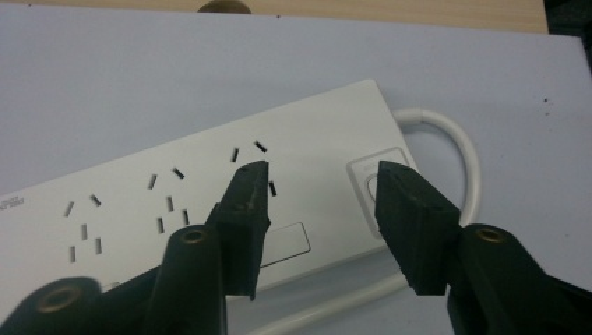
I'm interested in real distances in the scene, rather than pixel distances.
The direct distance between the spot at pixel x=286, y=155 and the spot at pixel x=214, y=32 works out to 12.2 cm.
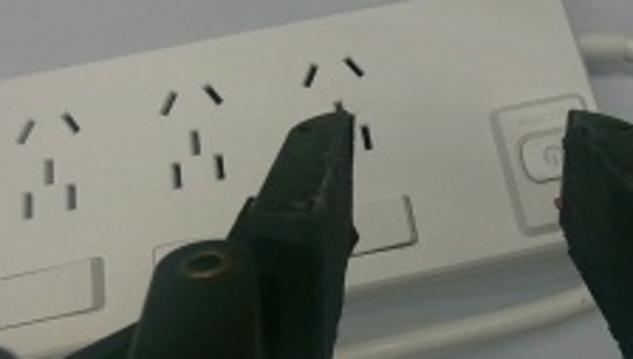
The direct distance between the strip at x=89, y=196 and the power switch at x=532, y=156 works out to 12.9 cm.
